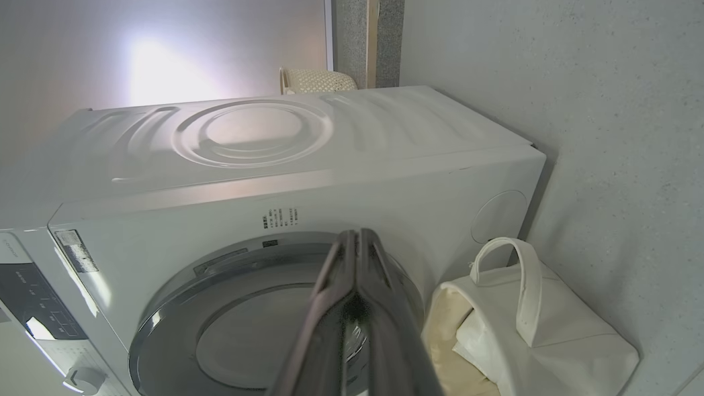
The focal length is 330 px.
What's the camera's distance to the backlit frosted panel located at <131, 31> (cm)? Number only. 98.3
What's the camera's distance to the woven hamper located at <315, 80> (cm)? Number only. 96.3
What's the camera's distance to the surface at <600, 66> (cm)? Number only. 41.9
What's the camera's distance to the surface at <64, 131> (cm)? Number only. 53.5
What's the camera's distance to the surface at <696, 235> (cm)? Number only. 34.6
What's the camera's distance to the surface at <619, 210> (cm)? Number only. 42.9
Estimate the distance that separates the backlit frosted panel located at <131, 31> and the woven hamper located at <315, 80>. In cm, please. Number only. 58.4
